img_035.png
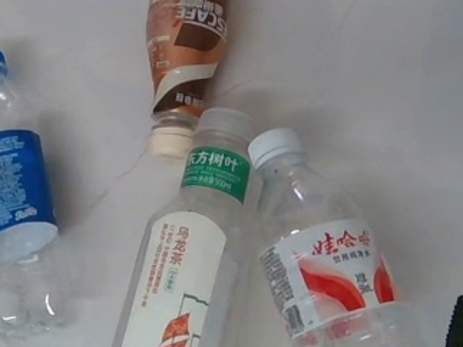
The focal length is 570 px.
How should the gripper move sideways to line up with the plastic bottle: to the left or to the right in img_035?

left

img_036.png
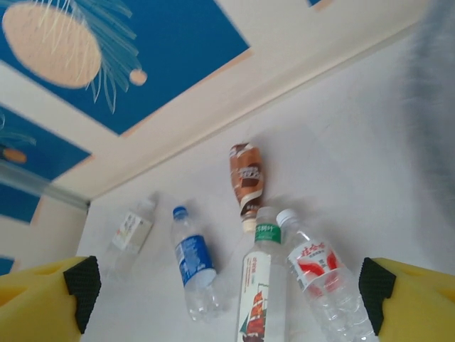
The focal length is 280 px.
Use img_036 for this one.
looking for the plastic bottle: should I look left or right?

right

